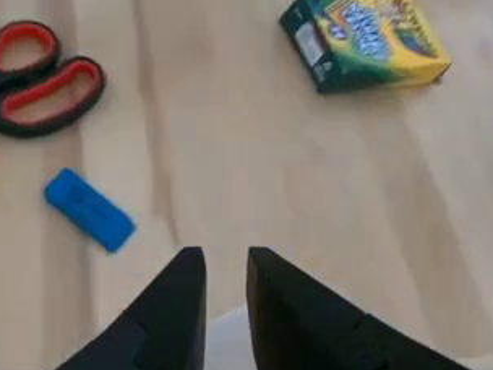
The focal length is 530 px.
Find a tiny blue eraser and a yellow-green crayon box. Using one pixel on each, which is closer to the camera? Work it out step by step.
Tiny blue eraser: at (70, 195), depth ≈ 27.1 cm
Yellow-green crayon box: at (367, 43), depth ≈ 36.7 cm
Comparison: 27.1 < 36.7
Answer: tiny blue eraser
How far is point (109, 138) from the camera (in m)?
0.302
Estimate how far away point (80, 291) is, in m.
0.255
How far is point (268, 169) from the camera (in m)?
0.322
